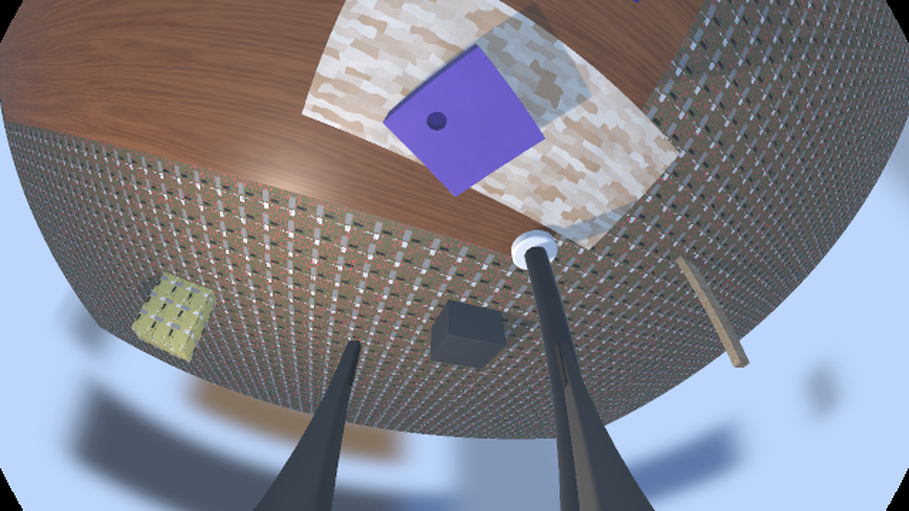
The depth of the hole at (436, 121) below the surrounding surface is 0.9 inches.
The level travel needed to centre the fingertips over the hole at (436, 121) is 0.9 inches.
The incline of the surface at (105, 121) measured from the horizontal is 0°.
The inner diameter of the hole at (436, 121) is 1.0 inches.
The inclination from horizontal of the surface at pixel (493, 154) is 0°.
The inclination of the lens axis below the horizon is 47°.
